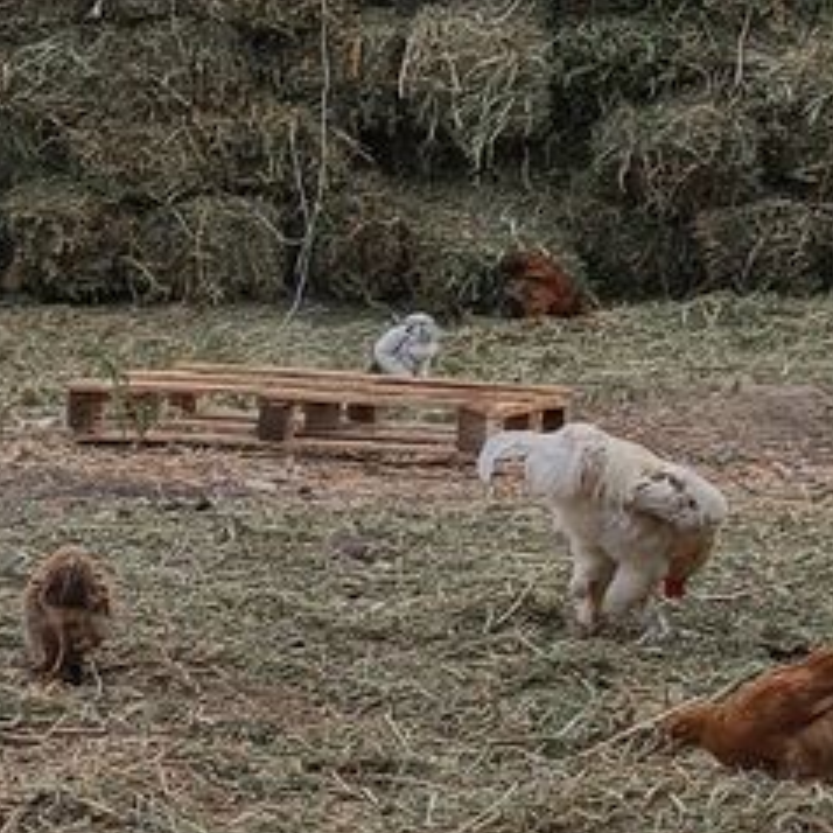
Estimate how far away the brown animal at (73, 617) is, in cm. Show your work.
Opposite edges: (68, 550), (68, 683)
Actual size ≈ 26.8 cm
Apparent size = 683 - 550 = 133 px
Focal length ≈ 2660 px
Distance from the camera = focal length × actual size / apparent size = 2660 × 26.8 / 133 = 536.0 cm
